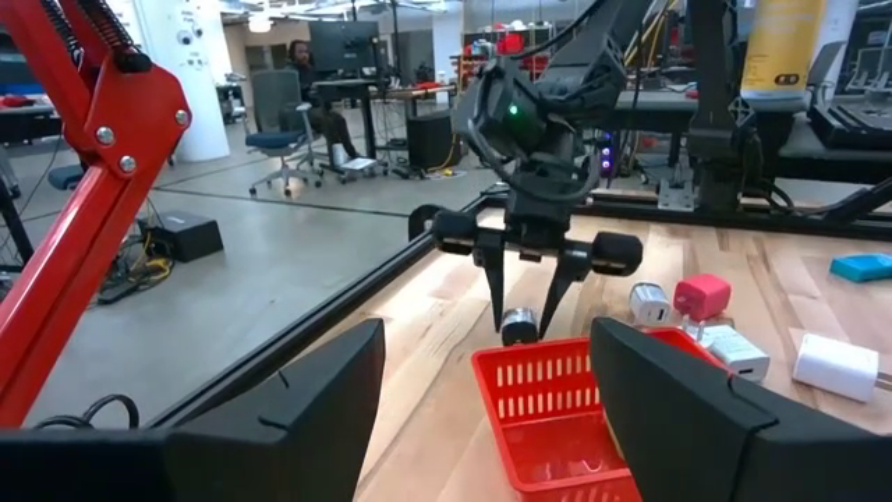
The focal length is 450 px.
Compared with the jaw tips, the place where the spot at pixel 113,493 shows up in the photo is lower.
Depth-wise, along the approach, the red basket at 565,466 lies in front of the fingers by 12 cm.
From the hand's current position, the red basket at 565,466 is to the right.
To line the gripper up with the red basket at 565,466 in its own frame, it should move 6 cm to the right and 16 cm down.
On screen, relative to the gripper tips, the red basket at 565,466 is lower.
